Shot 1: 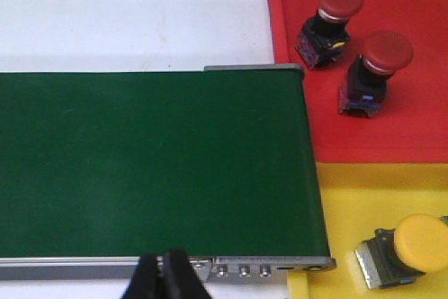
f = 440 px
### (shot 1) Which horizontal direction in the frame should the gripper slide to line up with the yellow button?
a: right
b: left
a

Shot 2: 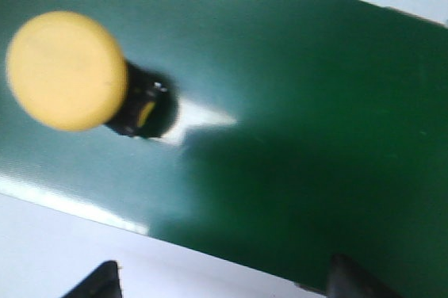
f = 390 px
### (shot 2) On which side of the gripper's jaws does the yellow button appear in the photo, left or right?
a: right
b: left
b

